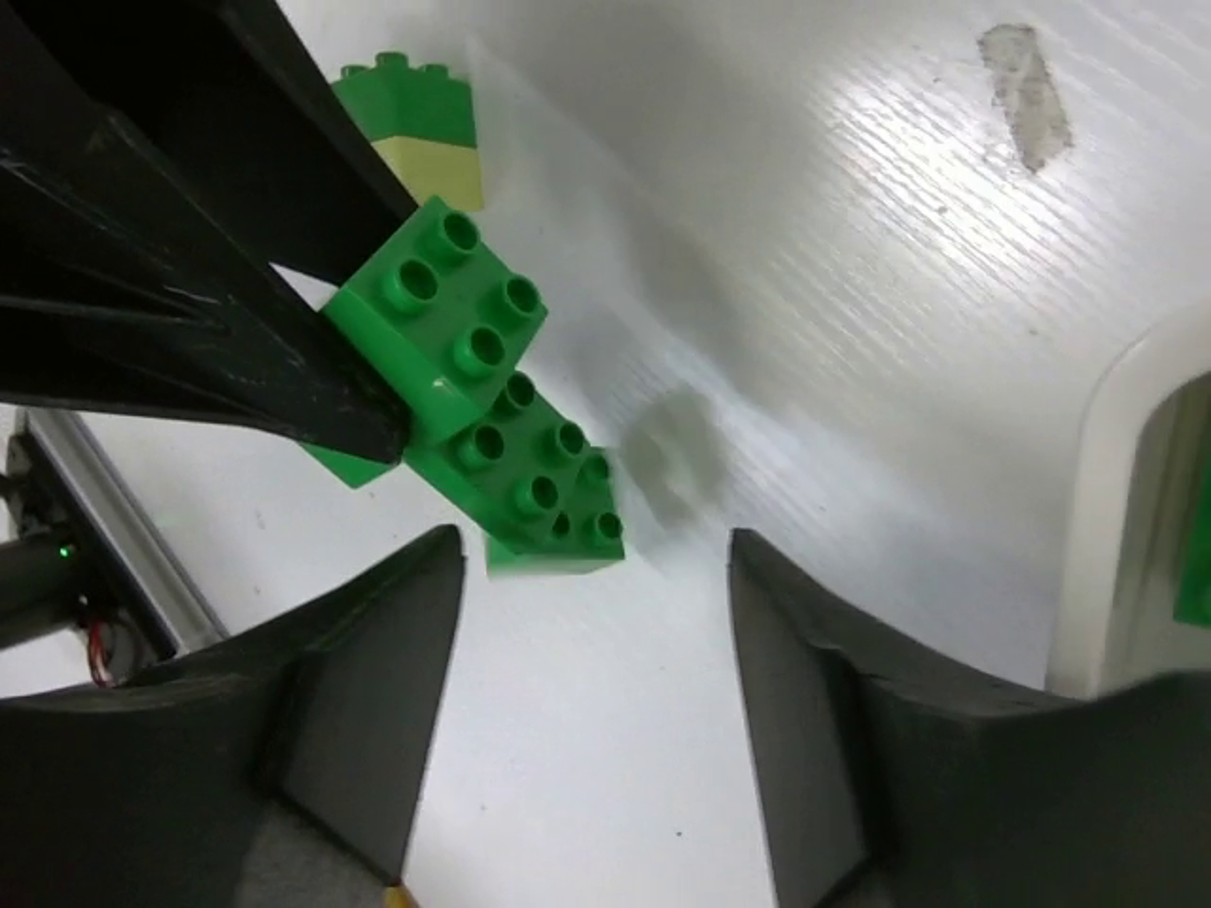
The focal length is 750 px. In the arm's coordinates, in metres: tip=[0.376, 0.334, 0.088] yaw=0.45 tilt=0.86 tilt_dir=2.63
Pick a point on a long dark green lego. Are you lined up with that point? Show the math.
Long dark green lego: pixel (392, 99)
Where the gripper would land if lowered vertically: (736, 478)
Offset right in the image ~ -0.091 m
Offset up in the image ~ 0.103 m
Image right, in the arm's axes = (cos(yaw), sin(yaw)) = (cos(0.45), sin(0.45)) = (0.900, 0.435)
Image up, in the arm's axes = (-sin(yaw), cos(yaw)) = (-0.435, 0.900)
Move = offset right * image right + offset up * image up = -0.091 * (0.900, 0.435) + 0.103 * (-0.435, 0.900) = (-0.127, 0.053) m
Goal = tip + move = (0.376, 0.334) + (-0.127, 0.053) = (0.249, 0.387) m
Distance to move = sqrt((-0.127)**2 + 0.053**2) = 0.138 m
Lined up (within 0.02 m)? 0.138 >= 0.02, so no
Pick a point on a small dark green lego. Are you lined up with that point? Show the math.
Small dark green lego: pixel (436, 311)
Where the gripper would land if lowered vertically: (736, 478)
Offset right in the image ~ -0.015 m
Offset up in the image ~ 0.046 m
Image right, in the arm's axes = (cos(yaw), sin(yaw)) = (cos(0.45), sin(0.45)) = (0.900, 0.435)
Image up, in the arm's axes = (-sin(yaw), cos(yaw)) = (-0.435, 0.900)
Move = offset right * image right + offset up * image up = -0.015 * (0.900, 0.435) + 0.046 * (-0.435, 0.900) = (-0.034, 0.035) m
Goal = tip + move = (0.376, 0.334) + (-0.034, 0.035) = (0.342, 0.369) m
Distance to move = sqrt((-0.034)**2 + 0.035**2) = 0.049 m
Lined up (within 0.02 m)? 0.049 >= 0.02, so no
